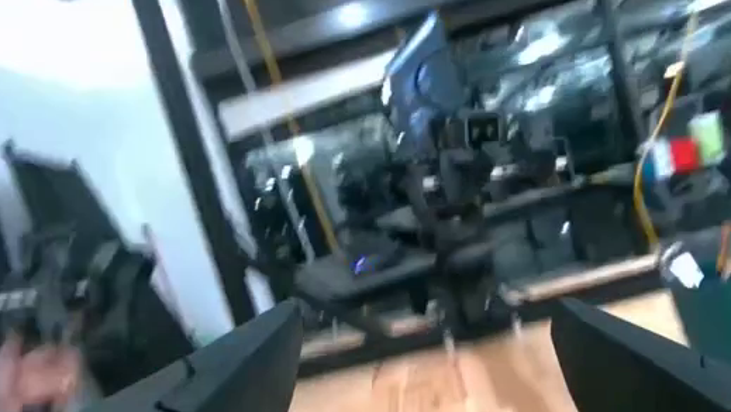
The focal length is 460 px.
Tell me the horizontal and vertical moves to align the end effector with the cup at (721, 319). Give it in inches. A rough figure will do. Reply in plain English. To aim the arm at the cup at (721, 319), jog it 12 inches to the right and 6 inches down.
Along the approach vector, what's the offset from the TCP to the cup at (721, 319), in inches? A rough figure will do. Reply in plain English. Along where the gripper points, the separation between its tips and the cup at (721, 319) is 11 inches.
